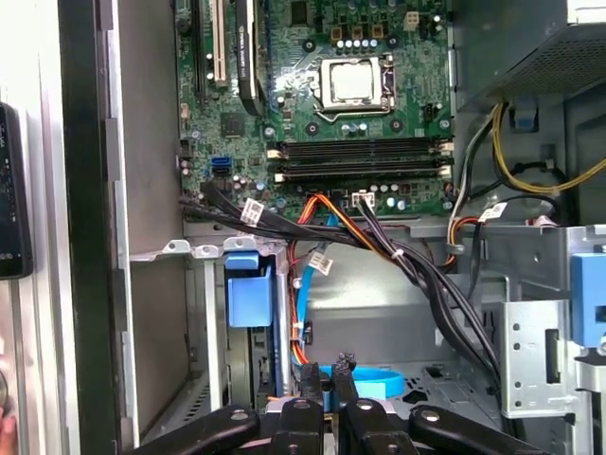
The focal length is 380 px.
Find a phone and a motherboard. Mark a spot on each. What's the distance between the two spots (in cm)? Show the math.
Phone: at (15, 242), depth ≈ 35.0 cm
Motherboard: at (308, 97), depth ≈ 33.6 cm
Gap in the image plane ≈ 30.6 cm
Depth gap = 35.0 - 33.6 = 1.4 cm
Straight-line distance = √(gap in the image plane² + depth gap²) = √(30.6² + 1.4²) = 30.6 cm
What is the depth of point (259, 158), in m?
0.34
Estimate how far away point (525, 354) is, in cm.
19.2
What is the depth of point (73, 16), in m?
0.18
